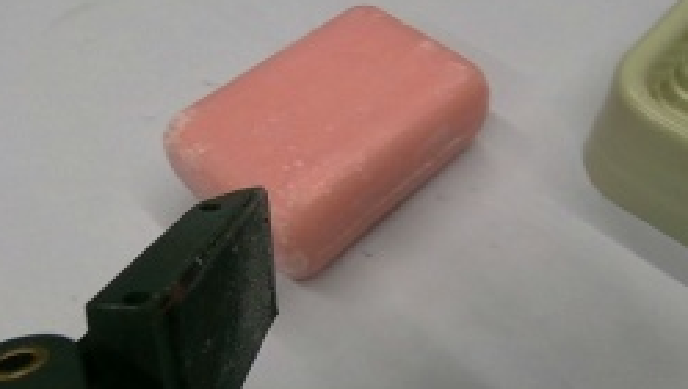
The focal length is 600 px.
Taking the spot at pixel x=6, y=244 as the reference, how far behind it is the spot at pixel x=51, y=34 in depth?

~5.6 cm

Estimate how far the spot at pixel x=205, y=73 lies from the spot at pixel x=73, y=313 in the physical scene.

~9.1 cm

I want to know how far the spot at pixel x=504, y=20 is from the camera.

~21.7 cm

